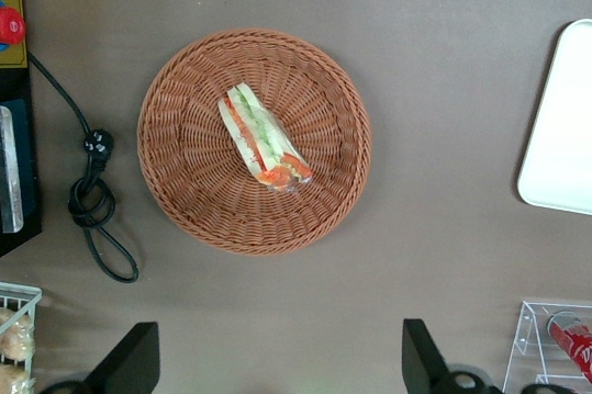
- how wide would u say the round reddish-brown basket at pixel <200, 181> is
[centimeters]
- 29.3 cm
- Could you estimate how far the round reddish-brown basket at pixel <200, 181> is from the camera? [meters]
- 0.581 m
